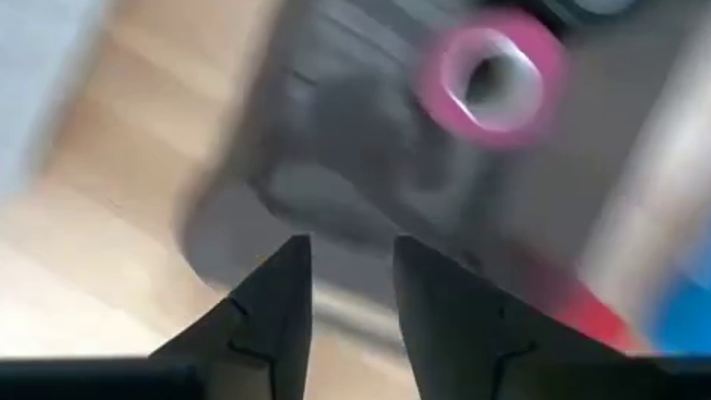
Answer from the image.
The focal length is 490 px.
**Question:** Let me know the depth of the point at (526, 118).
**Answer:** 23.8 centimeters

**Question:** Let me know the depth of the point at (699, 24).
**Answer:** 23.0 centimeters

**Question:** Let me know the depth of the point at (689, 103).
**Answer:** 23.7 centimeters

